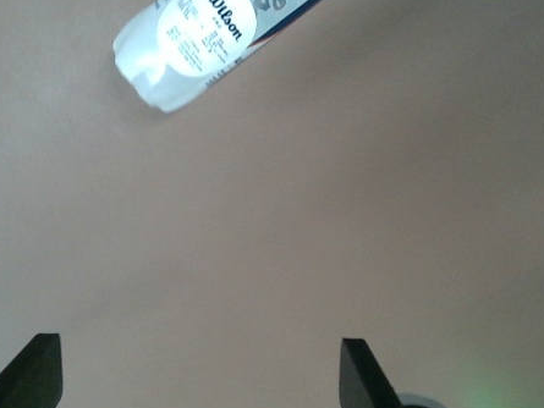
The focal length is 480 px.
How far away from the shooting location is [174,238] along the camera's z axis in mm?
462

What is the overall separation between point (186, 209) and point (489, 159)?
282mm

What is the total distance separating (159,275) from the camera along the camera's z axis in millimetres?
478

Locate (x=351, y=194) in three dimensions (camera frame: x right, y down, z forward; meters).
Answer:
(0.073, -0.009, 0.452)

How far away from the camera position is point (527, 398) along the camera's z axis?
22.37 inches

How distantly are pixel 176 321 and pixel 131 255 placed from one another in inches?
3.56

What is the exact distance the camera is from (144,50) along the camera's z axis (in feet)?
1.054

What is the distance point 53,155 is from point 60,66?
83 mm

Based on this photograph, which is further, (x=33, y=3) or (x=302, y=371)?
(x=302, y=371)

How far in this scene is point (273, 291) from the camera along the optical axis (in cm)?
49.2

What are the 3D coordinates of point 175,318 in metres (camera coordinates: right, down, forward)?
(-0.103, 0.121, 0.501)

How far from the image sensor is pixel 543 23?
1.303 feet

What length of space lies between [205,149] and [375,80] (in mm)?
159

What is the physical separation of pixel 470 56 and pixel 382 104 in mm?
80

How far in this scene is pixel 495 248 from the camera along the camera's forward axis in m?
0.483

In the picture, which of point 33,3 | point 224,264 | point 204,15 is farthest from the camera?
point 224,264

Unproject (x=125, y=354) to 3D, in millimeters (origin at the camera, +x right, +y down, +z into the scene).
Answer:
(-163, 168, 518)

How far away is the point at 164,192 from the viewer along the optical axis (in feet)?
1.446

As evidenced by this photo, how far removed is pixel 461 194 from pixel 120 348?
1.269 feet

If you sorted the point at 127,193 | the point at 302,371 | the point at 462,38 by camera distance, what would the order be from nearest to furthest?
the point at 462,38 → the point at 127,193 → the point at 302,371

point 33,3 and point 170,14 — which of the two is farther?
point 33,3

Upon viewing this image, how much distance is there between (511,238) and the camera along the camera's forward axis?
0.480 m

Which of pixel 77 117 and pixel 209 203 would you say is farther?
pixel 209 203
